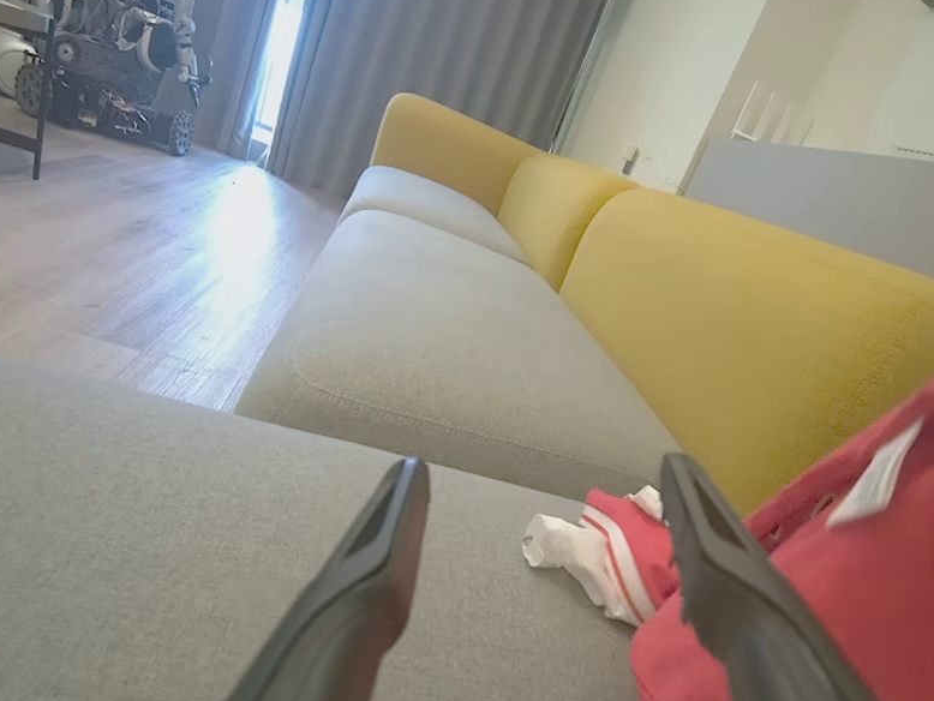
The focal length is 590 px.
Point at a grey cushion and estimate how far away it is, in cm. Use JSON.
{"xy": [436, 363], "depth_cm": 68.2}
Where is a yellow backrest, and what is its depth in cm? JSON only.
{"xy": [777, 335], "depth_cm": 78.5}
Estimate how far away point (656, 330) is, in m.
1.09
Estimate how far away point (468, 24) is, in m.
3.17
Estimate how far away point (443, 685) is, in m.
0.27
